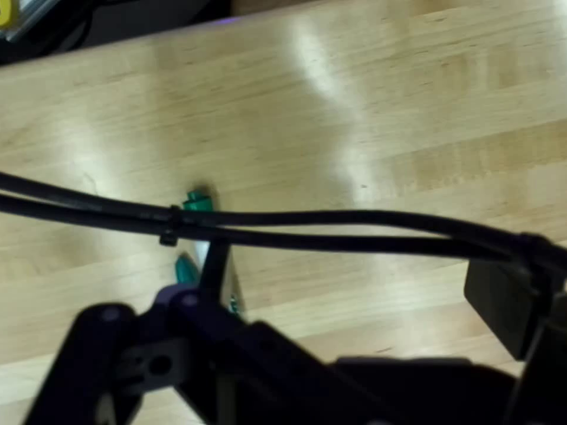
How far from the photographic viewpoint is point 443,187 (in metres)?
0.277

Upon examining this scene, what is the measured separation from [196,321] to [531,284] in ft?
0.319

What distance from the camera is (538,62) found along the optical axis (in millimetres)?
268

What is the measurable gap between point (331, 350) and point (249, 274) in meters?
0.077

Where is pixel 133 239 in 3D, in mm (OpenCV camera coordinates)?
(-94, 17, 269)

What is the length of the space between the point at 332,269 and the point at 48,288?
0.181 meters

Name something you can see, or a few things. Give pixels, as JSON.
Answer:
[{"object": "green-ended marker", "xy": [198, 203]}]

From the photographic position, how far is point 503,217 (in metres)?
0.284

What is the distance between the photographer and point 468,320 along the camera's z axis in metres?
0.294

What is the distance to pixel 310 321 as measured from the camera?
0.286 m

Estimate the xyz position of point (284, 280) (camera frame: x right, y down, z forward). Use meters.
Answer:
(0.001, 0.044, 0.280)

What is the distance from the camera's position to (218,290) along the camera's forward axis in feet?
0.403

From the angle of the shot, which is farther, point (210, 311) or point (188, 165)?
point (188, 165)

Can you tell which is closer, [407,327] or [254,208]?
[254,208]

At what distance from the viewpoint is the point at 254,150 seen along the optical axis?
26.5cm

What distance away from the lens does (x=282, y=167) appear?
0.879ft

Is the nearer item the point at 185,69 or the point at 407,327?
the point at 185,69

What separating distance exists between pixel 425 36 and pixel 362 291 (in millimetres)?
162
